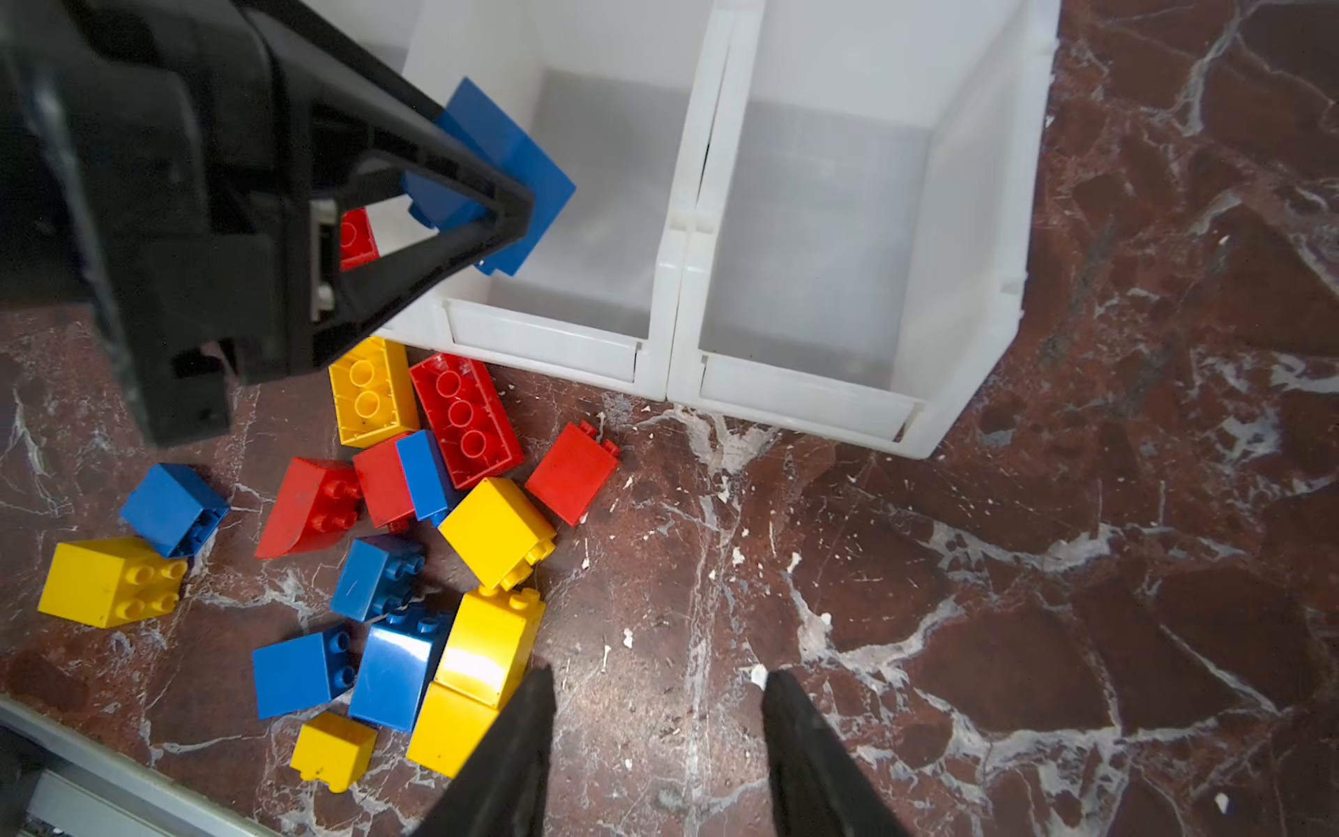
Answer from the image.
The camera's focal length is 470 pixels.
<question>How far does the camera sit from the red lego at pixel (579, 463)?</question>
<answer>23.7 cm</answer>
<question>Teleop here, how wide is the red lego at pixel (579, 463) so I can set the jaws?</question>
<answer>3.1 cm</answer>
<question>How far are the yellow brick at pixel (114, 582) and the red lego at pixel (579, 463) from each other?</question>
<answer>23.5 cm</answer>
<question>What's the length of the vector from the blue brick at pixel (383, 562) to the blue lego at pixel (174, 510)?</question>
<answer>13.2 cm</answer>
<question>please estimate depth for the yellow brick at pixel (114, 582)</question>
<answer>23.2 cm</answer>
